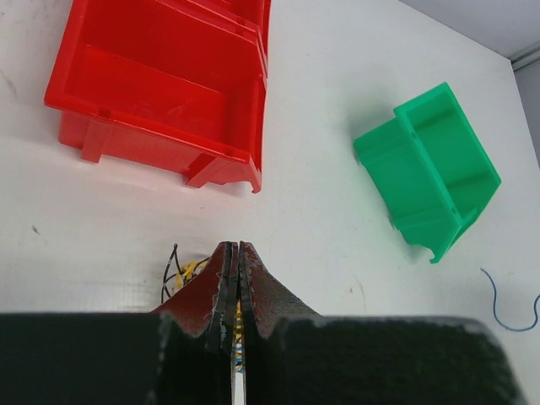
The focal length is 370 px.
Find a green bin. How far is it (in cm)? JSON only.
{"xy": [423, 156], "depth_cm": 38.0}
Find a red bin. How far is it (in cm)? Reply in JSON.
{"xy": [157, 88], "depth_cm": 34.2}
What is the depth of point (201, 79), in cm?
35.6
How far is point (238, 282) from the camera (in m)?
0.100
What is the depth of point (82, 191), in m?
0.290
